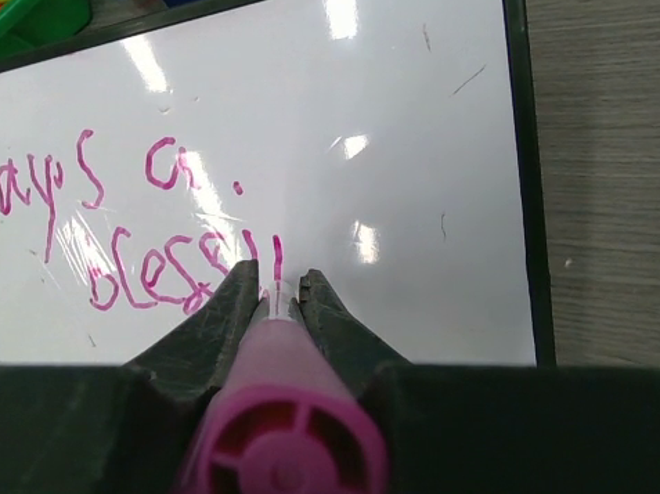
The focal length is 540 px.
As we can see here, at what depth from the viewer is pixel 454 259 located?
0.584 feet

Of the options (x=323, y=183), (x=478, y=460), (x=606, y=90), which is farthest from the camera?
(x=606, y=90)

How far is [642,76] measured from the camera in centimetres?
24.2

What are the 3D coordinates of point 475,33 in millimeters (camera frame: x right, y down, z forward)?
(41, -60, 152)

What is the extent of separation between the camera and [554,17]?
0.868 feet

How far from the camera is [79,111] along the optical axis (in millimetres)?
198

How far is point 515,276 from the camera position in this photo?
0.573 feet

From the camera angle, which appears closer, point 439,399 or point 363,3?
point 439,399

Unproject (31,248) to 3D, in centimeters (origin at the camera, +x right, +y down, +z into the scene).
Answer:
(-13.3, 0.1, 23.2)

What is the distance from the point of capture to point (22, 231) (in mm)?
230

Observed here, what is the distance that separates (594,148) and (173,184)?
0.599ft

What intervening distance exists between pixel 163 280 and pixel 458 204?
11.9 cm

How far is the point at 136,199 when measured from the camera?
205 mm

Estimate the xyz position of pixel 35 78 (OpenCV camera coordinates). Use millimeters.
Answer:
(-115, -66, 198)

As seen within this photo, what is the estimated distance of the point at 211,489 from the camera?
5.1cm

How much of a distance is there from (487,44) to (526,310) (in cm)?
8.3

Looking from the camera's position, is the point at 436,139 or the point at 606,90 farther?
the point at 606,90

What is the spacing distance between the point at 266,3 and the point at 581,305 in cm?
17.6

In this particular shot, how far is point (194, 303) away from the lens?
0.215 meters

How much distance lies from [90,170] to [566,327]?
0.677 ft

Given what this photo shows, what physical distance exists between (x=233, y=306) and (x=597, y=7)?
0.240 metres

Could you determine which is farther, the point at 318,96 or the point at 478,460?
the point at 318,96

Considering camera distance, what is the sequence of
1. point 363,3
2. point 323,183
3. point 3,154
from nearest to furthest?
point 363,3, point 323,183, point 3,154
